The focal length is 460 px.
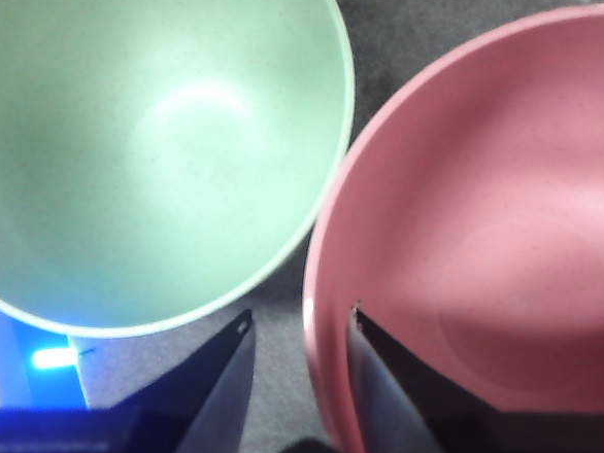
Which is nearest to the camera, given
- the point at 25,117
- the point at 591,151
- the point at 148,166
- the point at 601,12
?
the point at 601,12

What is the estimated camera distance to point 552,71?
132 mm

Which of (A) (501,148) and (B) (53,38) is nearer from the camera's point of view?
(A) (501,148)

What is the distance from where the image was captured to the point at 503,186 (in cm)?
17.8

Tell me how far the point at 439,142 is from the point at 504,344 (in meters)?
0.088

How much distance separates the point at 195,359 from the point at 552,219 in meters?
0.153

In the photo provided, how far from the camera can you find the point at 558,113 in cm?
15.2

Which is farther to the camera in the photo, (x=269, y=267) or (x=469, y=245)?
(x=469, y=245)

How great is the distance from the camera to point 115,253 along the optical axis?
0.193m

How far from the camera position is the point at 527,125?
156 mm

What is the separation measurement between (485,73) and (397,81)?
0.092m

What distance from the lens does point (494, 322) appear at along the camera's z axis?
0.608ft

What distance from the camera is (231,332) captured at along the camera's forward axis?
112 millimetres

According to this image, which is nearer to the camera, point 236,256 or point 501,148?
point 501,148

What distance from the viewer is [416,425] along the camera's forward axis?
0.228 ft

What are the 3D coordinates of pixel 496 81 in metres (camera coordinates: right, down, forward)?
(0.055, -0.041, 0.132)

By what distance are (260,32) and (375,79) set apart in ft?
0.191

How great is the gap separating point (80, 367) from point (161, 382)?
15.4 centimetres

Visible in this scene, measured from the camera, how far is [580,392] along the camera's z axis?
176mm

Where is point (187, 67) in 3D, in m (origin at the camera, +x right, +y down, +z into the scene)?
(-0.053, -0.074, 0.218)

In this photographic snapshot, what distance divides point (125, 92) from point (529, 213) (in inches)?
7.18

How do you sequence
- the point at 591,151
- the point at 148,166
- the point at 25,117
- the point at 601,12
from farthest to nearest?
the point at 148,166
the point at 25,117
the point at 591,151
the point at 601,12

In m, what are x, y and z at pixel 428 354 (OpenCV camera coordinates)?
(0.048, 0.049, 0.177)
